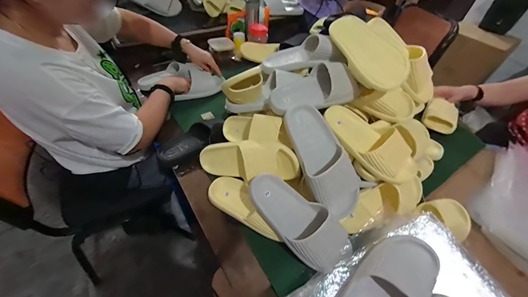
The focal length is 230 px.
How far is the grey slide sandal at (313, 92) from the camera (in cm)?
57.3
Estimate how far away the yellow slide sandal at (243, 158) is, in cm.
56.4
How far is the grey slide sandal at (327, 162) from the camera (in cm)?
51.9
